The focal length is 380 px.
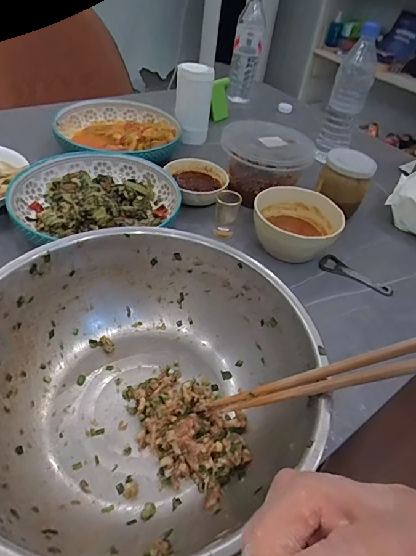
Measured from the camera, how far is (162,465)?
0.303 m

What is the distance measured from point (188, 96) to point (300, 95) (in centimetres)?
140.2

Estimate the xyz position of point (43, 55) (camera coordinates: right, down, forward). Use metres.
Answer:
(-0.447, -0.602, 1.027)

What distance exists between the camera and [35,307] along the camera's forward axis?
1.113 ft

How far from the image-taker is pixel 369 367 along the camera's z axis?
9.60 inches

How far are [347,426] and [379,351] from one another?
0.461 feet

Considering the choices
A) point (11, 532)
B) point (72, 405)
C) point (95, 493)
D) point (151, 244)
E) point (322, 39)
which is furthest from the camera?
point (322, 39)

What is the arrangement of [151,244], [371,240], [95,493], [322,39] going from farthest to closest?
[322,39], [371,240], [151,244], [95,493]

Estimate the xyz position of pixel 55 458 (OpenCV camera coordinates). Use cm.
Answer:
(-12.0, 14.1, 29.7)

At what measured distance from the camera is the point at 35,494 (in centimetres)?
26.6

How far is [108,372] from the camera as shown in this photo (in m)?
0.360

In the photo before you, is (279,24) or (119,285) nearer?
(119,285)

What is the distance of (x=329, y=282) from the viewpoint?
492 millimetres

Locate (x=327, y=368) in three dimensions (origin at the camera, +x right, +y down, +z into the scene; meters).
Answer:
(0.084, 0.064, 0.265)

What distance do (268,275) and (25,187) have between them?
0.361 metres

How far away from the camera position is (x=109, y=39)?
1.104m

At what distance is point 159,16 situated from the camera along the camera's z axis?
1941 mm

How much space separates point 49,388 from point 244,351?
18.1cm

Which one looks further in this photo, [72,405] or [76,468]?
[72,405]

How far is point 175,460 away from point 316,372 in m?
0.136

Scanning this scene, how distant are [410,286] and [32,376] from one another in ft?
1.469

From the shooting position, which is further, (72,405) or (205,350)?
(205,350)

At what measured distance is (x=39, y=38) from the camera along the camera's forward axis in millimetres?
1002
